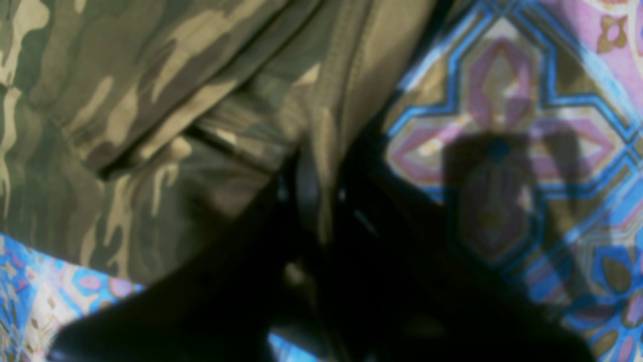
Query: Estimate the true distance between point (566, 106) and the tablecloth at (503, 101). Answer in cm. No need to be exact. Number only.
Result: 2
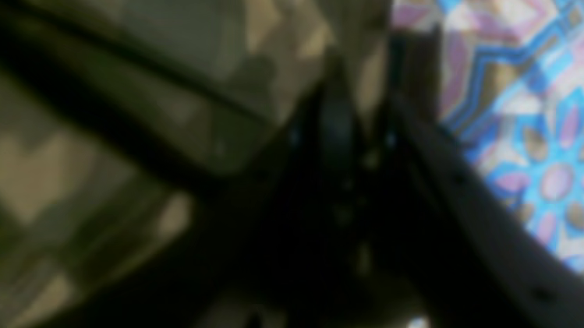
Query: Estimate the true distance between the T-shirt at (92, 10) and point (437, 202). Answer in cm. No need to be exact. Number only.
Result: 10
